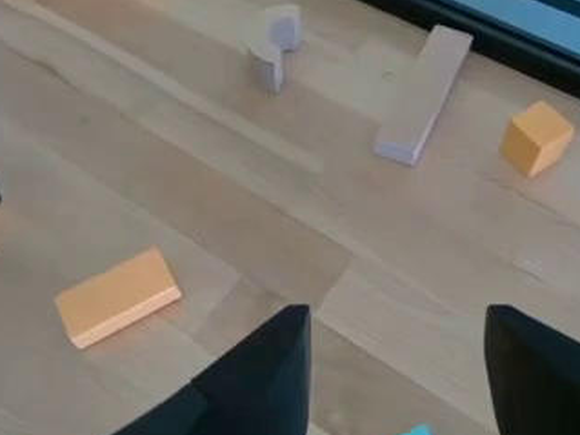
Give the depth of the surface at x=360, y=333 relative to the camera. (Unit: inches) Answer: about 12.8 in
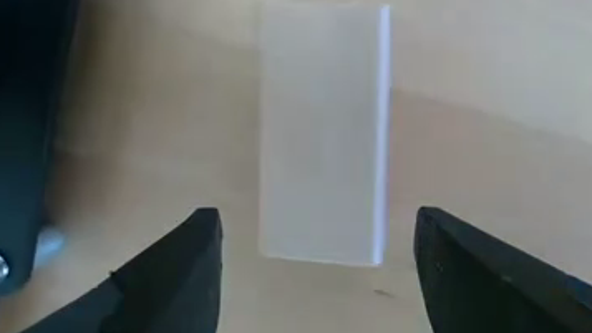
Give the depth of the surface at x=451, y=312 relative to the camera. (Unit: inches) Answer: about 3.3 in
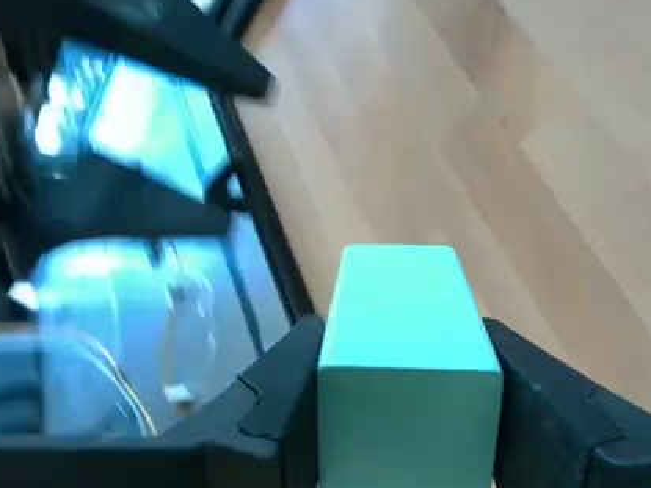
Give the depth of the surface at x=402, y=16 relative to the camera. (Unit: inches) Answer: about 17.1 in
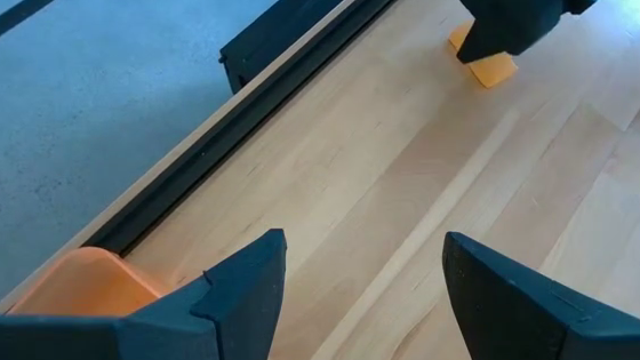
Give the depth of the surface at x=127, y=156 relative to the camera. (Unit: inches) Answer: about 44.6 in
